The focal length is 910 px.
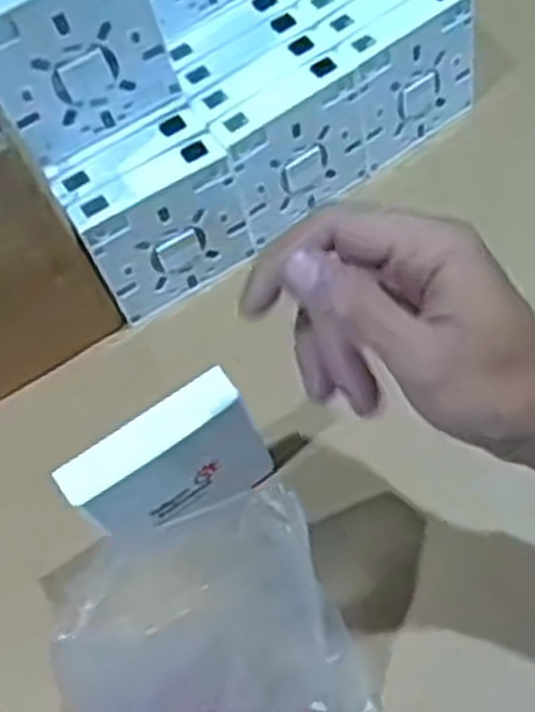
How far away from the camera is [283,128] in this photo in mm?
507

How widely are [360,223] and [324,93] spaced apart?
0.680 feet

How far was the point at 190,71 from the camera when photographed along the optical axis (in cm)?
52.3

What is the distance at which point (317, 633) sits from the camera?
1.229ft

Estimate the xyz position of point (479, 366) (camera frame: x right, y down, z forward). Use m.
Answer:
(0.074, 0.004, 0.309)

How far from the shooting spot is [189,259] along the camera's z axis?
533 millimetres

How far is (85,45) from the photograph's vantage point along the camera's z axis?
18.22 inches

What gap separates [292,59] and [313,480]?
23.0 cm

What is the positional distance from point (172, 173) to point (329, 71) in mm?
104

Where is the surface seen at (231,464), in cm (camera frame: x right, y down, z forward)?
(-1.6, 5.4, 44.6)

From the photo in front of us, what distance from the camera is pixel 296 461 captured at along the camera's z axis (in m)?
0.481

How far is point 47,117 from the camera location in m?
0.478

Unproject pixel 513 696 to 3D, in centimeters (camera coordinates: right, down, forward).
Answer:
(11.6, 16.0, 40.3)

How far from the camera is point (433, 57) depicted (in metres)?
0.540

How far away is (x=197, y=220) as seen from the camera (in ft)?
1.685
